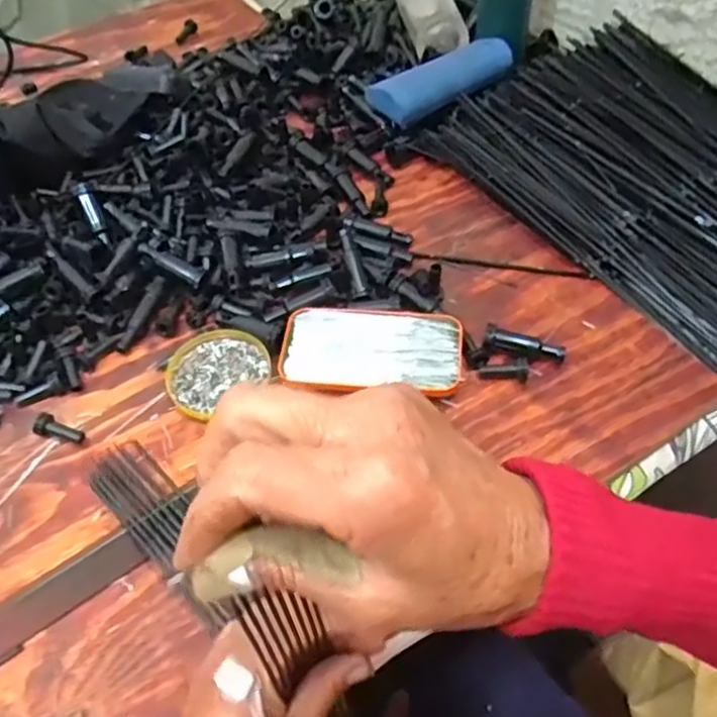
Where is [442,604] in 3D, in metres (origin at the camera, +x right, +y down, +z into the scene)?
(0.027, 0.080, 0.221)

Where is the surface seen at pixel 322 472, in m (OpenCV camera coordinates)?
(-0.011, 0.034, 0.207)

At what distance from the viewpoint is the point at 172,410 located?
54.6cm

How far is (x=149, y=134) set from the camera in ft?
2.36

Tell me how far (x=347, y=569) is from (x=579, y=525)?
3.25 inches

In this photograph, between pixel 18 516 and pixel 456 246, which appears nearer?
pixel 18 516

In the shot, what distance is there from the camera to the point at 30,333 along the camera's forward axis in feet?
1.92

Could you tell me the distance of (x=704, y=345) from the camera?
1.902 feet

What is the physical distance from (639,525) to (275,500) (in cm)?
14.2

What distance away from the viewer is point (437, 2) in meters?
0.84

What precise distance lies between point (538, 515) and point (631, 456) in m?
0.31

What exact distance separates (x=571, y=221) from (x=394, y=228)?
0.550 feet

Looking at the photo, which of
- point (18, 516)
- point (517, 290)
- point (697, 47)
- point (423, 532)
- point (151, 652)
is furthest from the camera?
point (697, 47)

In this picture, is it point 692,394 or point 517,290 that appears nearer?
point 692,394

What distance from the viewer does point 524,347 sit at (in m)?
0.55

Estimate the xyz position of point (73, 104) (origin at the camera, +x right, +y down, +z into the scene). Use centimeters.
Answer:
(-30.1, -26.8, 72.2)

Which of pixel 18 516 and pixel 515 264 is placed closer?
pixel 18 516

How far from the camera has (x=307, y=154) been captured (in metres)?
0.71

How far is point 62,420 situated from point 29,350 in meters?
0.07

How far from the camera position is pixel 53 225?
651 millimetres

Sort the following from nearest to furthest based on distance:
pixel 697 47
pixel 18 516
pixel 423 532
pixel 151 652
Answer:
1. pixel 423 532
2. pixel 151 652
3. pixel 18 516
4. pixel 697 47

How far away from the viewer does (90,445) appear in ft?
1.75

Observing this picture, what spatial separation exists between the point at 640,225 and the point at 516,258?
0.379 feet
